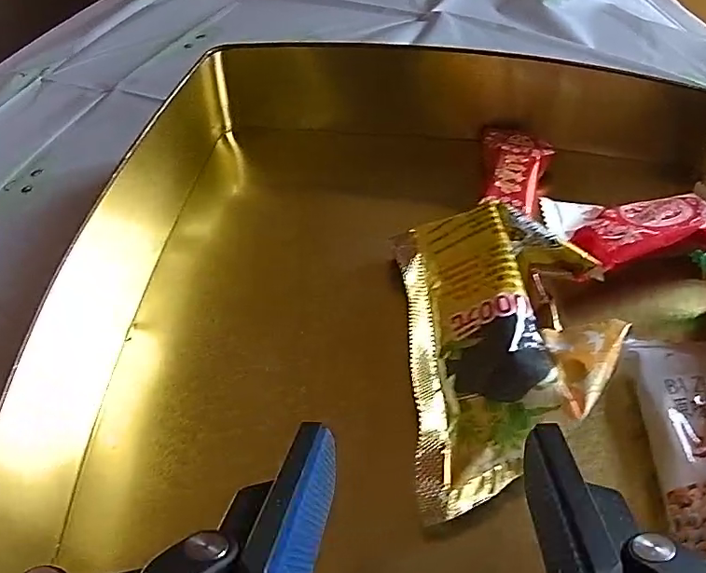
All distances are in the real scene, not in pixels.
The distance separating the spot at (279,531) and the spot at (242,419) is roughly 10.9 cm.
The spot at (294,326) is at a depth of 21.2 cm.
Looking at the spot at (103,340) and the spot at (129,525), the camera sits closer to the spot at (129,525).
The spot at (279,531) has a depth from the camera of 8.2 cm.
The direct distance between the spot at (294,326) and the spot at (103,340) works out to 7.2 cm.
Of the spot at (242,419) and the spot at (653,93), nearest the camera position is the spot at (242,419).
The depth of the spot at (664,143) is 25.9 cm.
